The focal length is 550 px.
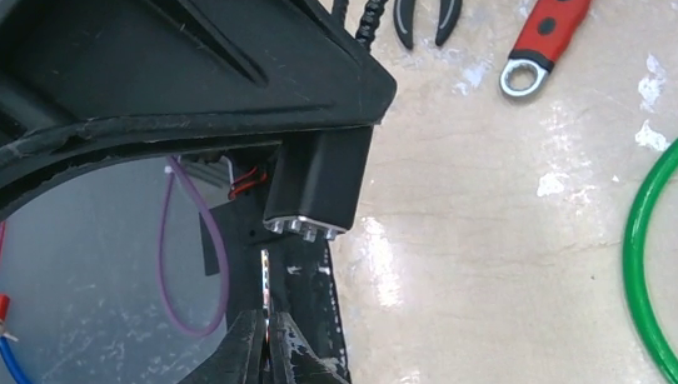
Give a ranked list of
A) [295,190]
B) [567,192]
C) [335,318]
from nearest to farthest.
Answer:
[295,190]
[567,192]
[335,318]

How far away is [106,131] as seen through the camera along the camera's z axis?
0.347 ft

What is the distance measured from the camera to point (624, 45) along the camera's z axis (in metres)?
0.420

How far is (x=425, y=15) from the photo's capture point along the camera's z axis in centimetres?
49.2

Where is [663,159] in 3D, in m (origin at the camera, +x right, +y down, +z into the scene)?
(0.211, -0.020, 0.383)

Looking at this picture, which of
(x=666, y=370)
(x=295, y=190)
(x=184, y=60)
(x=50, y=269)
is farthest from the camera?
(x=50, y=269)

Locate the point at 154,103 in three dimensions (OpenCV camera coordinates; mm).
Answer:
(-41, -20, 117)

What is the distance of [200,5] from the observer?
122 millimetres

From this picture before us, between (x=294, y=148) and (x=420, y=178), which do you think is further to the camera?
(x=420, y=178)

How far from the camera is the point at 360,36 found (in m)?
0.151

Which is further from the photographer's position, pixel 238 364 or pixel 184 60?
pixel 184 60

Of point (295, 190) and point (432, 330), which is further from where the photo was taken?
point (432, 330)

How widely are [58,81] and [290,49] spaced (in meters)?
0.053

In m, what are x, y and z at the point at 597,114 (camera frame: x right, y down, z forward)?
(0.183, -0.054, 0.415)

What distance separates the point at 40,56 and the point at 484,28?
41.5cm

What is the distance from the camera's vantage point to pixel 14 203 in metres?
0.145

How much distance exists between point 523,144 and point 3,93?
38.9 centimetres

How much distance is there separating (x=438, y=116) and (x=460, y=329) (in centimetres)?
17.2

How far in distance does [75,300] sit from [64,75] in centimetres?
54.2

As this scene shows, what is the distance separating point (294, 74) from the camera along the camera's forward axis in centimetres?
13.2

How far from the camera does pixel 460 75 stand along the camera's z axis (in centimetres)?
46.5

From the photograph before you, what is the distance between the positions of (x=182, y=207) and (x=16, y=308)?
0.895 ft

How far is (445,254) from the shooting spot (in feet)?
1.420
